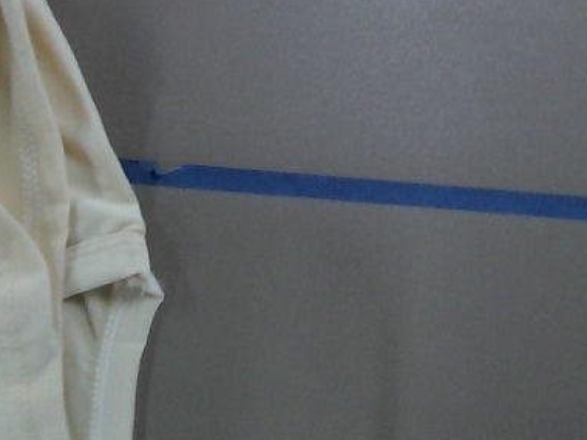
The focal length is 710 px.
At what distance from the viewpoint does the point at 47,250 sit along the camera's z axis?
0.270 m

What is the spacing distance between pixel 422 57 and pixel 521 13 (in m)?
0.049

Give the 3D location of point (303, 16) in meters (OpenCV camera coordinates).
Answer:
(0.004, -0.086, 0.296)

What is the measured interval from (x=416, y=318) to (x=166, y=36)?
0.153 meters

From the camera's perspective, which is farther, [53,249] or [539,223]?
[539,223]

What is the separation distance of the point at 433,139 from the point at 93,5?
15.2cm

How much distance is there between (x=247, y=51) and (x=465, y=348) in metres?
0.148

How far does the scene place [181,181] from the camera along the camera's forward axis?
28.4 cm

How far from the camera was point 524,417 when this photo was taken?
28.0cm

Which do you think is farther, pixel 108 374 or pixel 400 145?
pixel 400 145

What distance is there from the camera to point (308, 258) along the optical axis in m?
0.283

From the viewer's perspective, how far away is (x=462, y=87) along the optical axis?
0.296m

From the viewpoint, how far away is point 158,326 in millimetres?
276

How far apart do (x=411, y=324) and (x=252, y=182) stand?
0.084 metres

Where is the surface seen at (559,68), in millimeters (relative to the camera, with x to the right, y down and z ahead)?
(113, -64, 300)

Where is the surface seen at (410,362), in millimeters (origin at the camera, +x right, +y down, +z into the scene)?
(45, 55, 280)

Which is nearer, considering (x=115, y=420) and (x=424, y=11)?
(x=115, y=420)

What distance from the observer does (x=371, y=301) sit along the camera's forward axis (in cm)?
28.2

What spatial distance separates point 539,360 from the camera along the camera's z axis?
283mm

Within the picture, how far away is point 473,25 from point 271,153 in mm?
103

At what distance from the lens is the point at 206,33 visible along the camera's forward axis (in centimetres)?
29.3
